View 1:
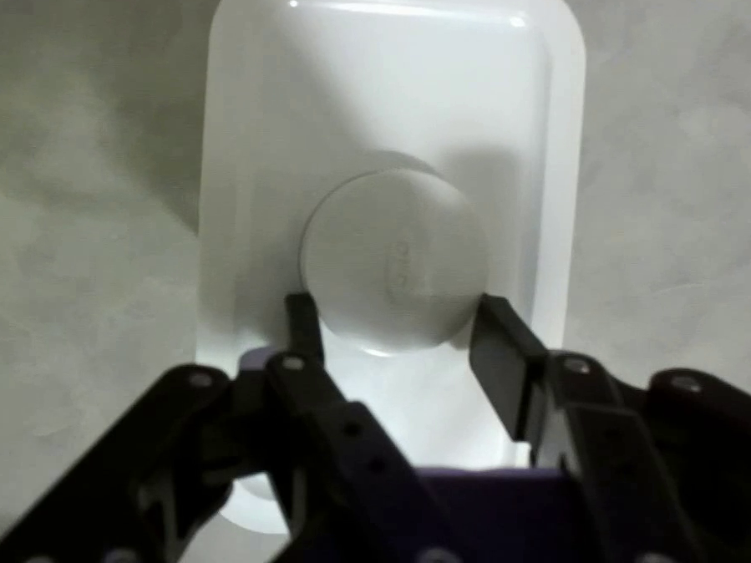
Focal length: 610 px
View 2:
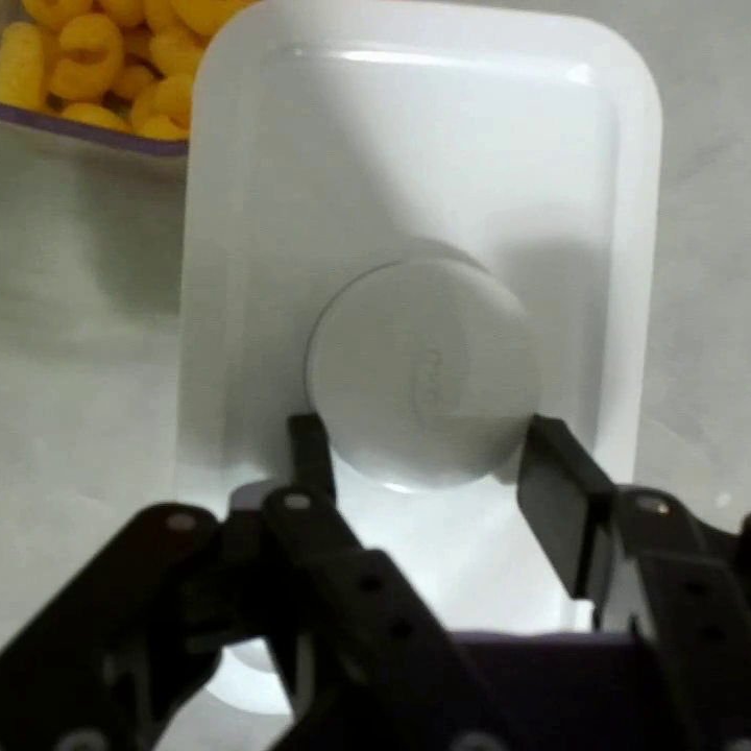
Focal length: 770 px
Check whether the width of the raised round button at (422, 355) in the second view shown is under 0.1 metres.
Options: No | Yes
Yes
